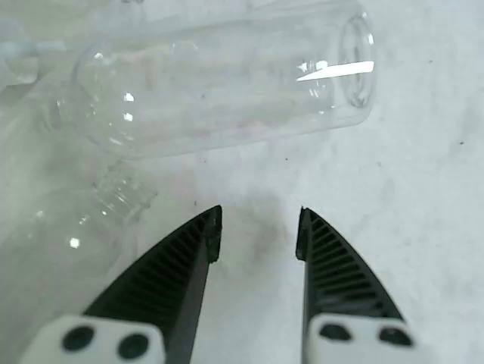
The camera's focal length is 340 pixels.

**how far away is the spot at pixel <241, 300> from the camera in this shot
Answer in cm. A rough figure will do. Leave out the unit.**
14

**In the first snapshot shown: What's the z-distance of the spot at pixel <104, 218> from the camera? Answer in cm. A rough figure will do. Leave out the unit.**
14

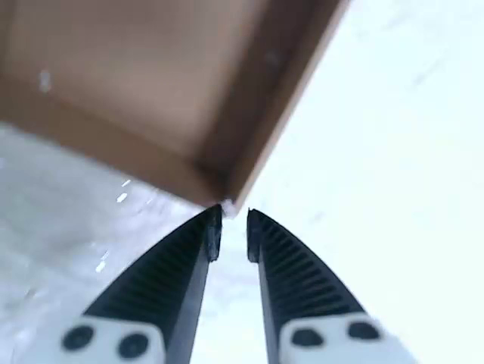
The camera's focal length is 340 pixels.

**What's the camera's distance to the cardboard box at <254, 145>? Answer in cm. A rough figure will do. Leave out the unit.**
20

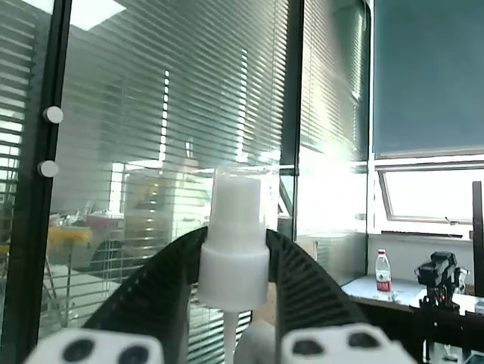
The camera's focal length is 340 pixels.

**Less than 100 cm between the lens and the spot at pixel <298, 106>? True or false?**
false

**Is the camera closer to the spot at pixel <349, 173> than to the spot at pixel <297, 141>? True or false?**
false

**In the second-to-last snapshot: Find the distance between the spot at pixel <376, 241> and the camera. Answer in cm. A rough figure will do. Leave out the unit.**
24

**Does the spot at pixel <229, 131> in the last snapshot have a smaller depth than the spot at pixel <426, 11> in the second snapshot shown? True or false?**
false

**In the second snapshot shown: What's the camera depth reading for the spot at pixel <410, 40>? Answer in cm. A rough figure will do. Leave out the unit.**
20

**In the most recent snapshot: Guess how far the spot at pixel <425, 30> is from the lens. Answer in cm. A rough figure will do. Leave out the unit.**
178

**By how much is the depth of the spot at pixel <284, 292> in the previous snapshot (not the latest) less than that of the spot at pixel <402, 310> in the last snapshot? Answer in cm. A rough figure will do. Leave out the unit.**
120

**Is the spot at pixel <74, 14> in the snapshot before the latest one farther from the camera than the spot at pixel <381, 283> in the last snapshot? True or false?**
false

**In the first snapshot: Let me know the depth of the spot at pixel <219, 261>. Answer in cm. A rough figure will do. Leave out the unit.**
14

